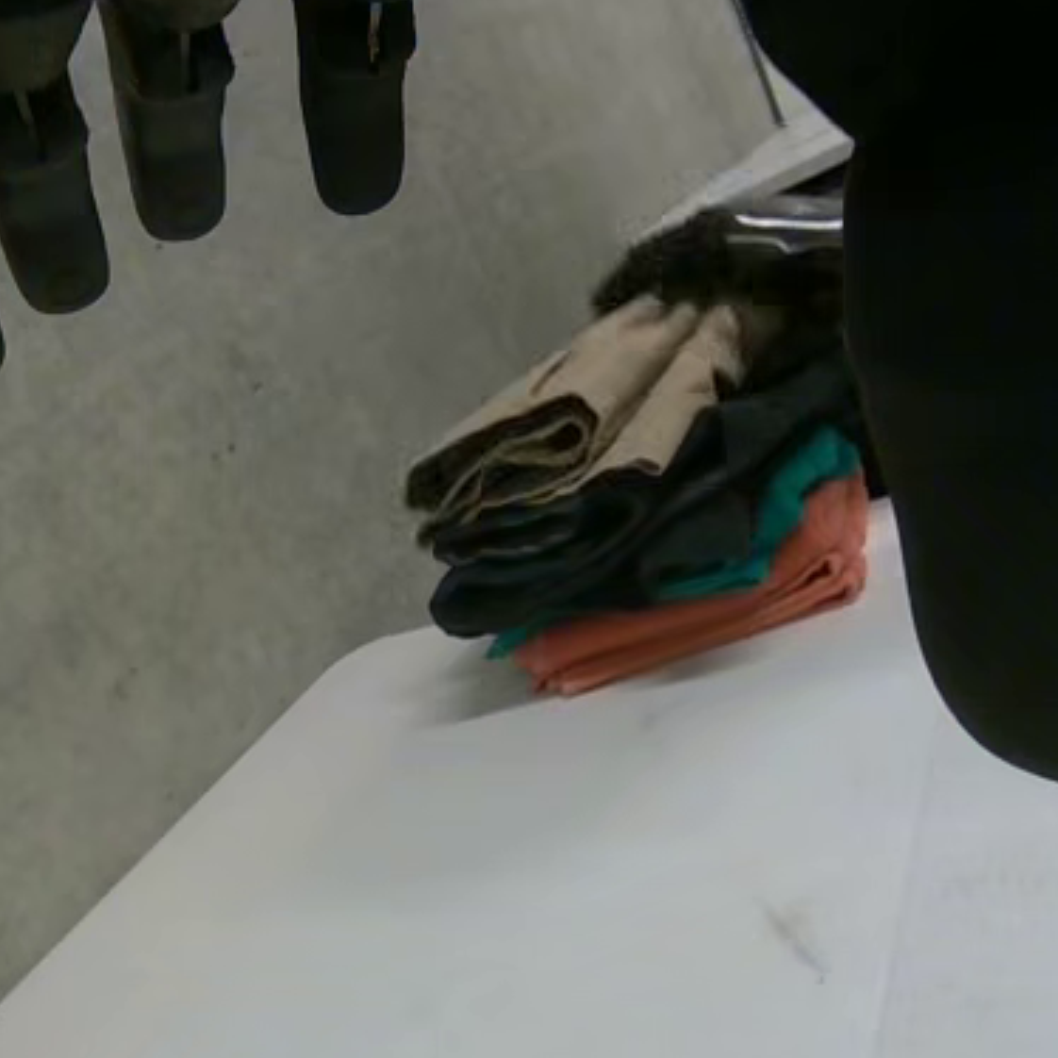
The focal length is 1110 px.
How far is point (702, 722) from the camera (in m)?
0.577
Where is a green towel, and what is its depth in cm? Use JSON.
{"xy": [827, 454], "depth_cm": 61.9}
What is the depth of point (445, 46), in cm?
140.1
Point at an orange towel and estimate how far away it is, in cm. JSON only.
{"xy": [821, 564], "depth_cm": 60.9}
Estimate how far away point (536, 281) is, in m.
1.457
